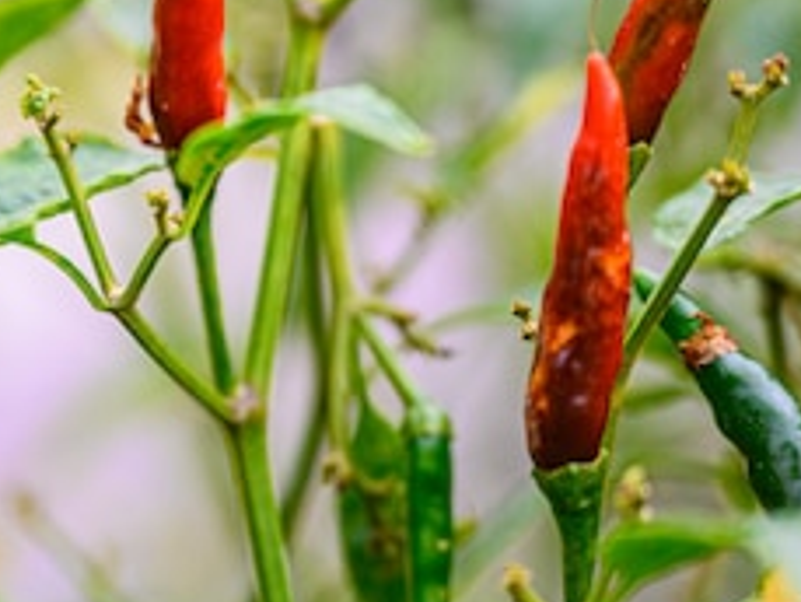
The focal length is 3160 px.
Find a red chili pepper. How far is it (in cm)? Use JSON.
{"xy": [585, 288], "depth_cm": 33.5}
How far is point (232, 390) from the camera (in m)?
0.37
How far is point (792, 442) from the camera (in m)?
0.34
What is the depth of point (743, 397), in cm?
34.6
